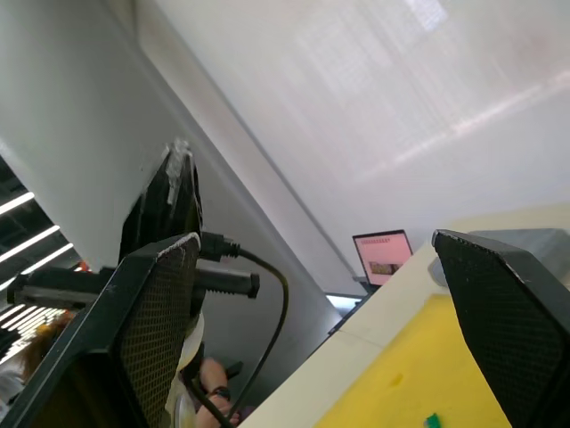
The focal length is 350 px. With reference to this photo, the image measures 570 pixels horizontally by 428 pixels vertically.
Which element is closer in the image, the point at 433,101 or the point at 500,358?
the point at 500,358

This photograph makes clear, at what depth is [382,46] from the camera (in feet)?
2.980

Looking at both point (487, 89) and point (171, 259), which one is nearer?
point (171, 259)

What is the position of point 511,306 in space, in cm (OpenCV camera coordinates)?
(4.4, 1.8, 6.9)

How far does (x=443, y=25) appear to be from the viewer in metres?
0.775

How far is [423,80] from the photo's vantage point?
881 millimetres

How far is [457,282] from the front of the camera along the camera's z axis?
0.092 m

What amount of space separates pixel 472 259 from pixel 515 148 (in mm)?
887

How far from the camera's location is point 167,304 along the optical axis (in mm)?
76

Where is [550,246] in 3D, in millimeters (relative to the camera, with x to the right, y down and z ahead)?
(379, 46, 503)

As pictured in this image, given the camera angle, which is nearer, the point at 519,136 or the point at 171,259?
the point at 171,259

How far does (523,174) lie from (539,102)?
0.585 feet

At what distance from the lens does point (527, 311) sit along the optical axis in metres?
0.064

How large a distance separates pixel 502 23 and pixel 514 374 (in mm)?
836

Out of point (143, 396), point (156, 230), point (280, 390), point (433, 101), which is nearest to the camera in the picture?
point (143, 396)

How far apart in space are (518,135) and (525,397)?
892 mm

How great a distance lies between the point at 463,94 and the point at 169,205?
87.3 centimetres

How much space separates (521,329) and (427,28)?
35.60 inches

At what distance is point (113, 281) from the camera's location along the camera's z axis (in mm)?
67

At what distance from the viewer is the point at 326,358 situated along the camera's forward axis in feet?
2.278

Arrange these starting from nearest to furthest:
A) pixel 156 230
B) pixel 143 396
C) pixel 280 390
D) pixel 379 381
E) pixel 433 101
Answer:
pixel 143 396, pixel 156 230, pixel 379 381, pixel 280 390, pixel 433 101

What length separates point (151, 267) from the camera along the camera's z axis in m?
0.070

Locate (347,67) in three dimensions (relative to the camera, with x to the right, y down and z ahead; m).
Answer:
(0.178, -0.424, 1.019)
